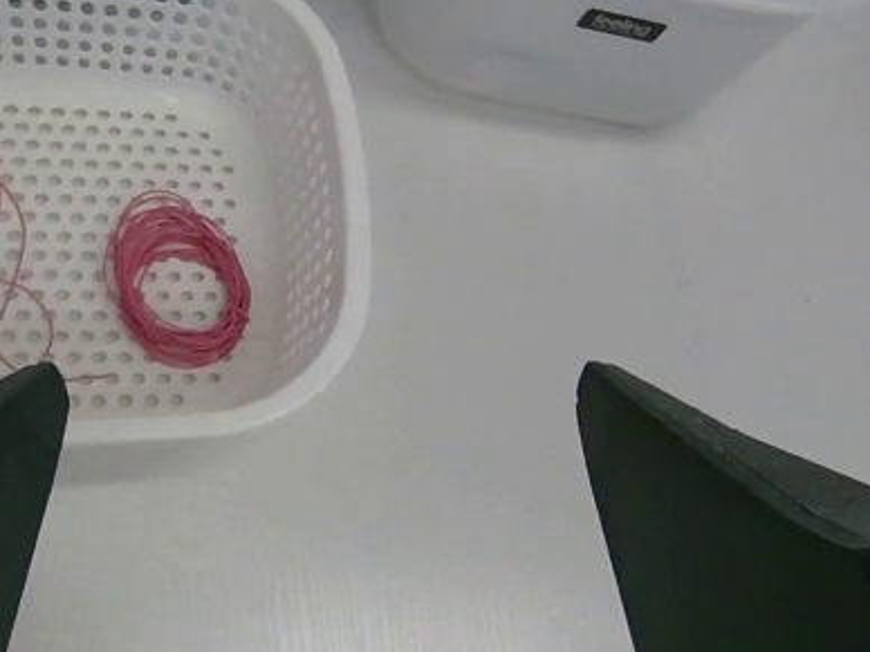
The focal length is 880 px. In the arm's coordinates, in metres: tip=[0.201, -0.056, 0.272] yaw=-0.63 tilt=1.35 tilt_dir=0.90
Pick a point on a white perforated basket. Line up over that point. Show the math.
White perforated basket: pixel (281, 66)
Where the gripper would land: (209, 588)
Error right in the image ≈ 0.017 m
Error up in the image ≈ 0.244 m
Image right, in the arm's axes = (cos(yaw), sin(yaw)) = (cos(-0.63), sin(-0.63)) = (0.808, -0.589)
Image up, in the arm's axes = (-sin(yaw), cos(yaw)) = (0.589, 0.808)
Move = error right * image right + error up * image up = 0.017 * (0.808, -0.589) + 0.244 * (0.589, 0.808) = (0.157, 0.187) m
Goal = tip + move = (0.201, -0.056) + (0.157, 0.187) = (0.358, 0.131) m
Distance to move = sqrt(0.157^2 + 0.187^2) = 0.244 m
Lined up before the move (within 0.02 m)? 0.244 >= 0.02, so no
